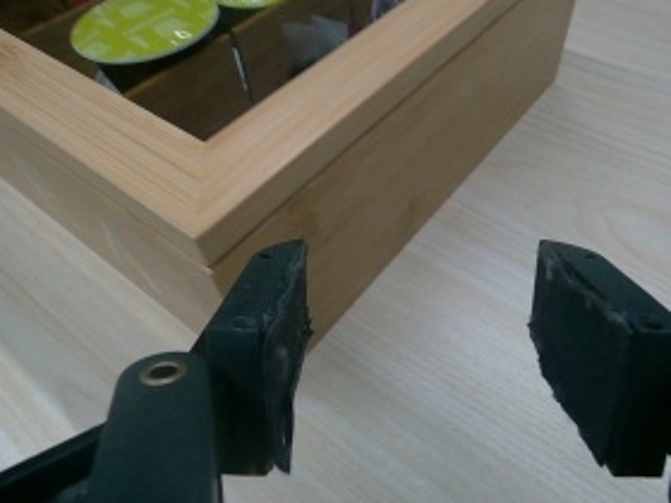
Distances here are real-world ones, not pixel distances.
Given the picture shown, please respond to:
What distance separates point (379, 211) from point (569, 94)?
16.0 centimetres

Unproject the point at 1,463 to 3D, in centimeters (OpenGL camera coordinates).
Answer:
(-11.2, -7.1, -18.4)

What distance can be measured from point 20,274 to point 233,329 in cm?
20.6

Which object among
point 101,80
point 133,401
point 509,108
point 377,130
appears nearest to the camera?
point 133,401

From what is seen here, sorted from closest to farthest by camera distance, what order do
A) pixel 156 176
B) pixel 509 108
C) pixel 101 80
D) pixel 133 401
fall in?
pixel 133 401 → pixel 156 176 → pixel 101 80 → pixel 509 108

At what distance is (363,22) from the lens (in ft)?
0.822

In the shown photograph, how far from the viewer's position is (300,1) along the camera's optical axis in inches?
8.51

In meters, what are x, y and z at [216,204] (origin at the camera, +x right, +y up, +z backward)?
(-0.028, 0.011, -0.126)

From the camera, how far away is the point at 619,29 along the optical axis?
310 millimetres

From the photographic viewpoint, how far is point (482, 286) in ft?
0.673

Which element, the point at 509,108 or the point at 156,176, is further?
the point at 509,108

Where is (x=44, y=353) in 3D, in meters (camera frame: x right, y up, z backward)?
(-0.111, -0.039, -0.209)

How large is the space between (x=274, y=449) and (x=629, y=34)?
0.340 m

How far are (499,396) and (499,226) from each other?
3.07 inches

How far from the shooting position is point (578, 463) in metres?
0.161

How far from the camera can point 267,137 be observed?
139 mm

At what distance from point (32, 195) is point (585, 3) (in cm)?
34.7

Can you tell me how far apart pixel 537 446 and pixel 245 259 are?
4.40 inches

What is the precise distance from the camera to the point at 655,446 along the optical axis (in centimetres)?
7.0

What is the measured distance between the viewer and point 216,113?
0.211 m

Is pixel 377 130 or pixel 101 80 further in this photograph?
pixel 101 80

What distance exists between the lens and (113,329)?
212mm

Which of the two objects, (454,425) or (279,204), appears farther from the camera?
(454,425)
